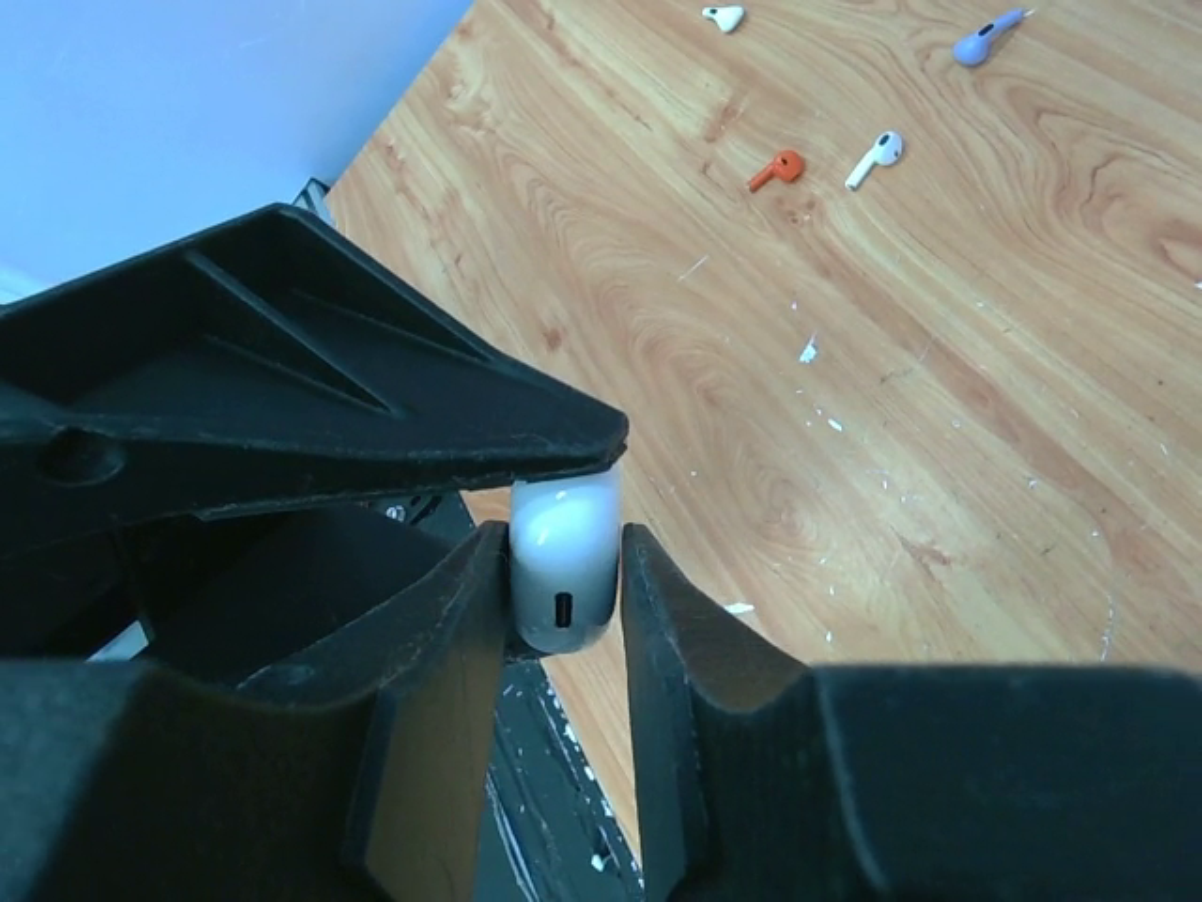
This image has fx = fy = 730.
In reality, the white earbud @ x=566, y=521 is 1.8cm wide.
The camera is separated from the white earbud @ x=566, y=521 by 12.4cm.
